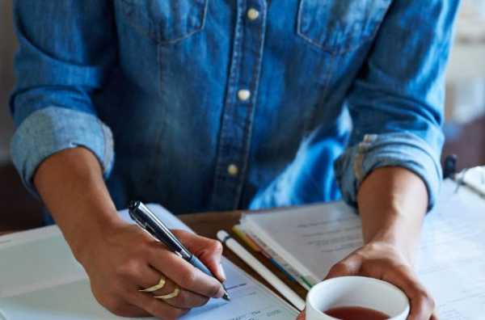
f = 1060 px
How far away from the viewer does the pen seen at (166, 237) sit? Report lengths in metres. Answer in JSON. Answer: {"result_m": 1.05}
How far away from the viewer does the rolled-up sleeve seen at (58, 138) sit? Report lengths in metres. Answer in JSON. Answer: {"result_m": 1.24}
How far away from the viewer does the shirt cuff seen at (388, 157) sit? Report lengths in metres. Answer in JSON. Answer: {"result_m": 1.26}
